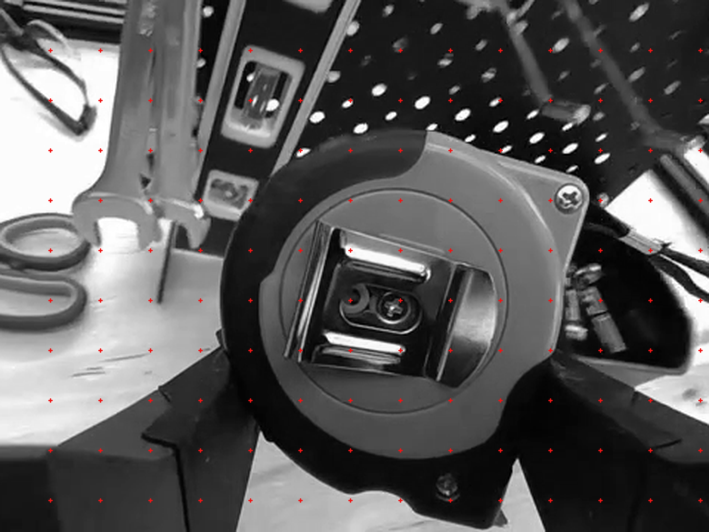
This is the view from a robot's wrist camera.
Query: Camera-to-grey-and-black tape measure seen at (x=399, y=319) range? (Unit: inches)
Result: 3.3
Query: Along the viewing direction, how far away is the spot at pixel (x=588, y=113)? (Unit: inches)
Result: 10.6
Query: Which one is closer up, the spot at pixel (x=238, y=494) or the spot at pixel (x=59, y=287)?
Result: spot at pixel (x=238, y=494)
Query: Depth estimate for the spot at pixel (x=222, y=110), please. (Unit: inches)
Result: 8.0
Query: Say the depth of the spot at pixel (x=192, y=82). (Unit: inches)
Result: 6.4
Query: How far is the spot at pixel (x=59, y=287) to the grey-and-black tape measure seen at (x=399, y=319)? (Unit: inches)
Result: 9.8
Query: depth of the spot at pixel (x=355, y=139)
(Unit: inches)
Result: 3.3
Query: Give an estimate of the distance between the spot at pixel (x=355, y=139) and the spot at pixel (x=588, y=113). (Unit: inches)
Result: 9.2
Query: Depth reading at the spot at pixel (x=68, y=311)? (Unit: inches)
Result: 10.0
